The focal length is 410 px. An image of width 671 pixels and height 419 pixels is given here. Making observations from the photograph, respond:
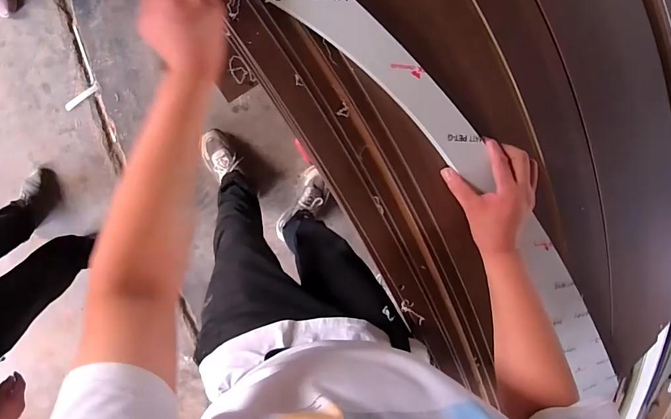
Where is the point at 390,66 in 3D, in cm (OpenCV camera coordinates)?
(7.0, -16.5, 45.6)

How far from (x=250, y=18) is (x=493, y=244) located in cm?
43.2

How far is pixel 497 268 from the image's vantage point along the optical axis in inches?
19.67

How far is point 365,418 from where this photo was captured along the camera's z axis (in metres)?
0.313

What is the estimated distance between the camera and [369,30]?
0.435m

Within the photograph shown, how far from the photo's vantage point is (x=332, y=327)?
24.42 inches

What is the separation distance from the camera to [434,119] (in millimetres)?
488

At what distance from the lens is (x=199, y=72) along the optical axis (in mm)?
381

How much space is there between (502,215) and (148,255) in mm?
411

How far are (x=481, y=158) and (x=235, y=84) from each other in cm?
38.4

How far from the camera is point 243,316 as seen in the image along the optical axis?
0.625 meters

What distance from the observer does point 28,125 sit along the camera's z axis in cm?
116.3

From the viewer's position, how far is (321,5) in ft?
1.367

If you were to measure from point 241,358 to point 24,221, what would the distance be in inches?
45.22

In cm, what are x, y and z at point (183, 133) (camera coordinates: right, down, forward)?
(-15.0, -7.6, 38.1)

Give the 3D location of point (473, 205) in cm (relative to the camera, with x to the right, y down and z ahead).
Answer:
(18.1, -0.4, 51.0)
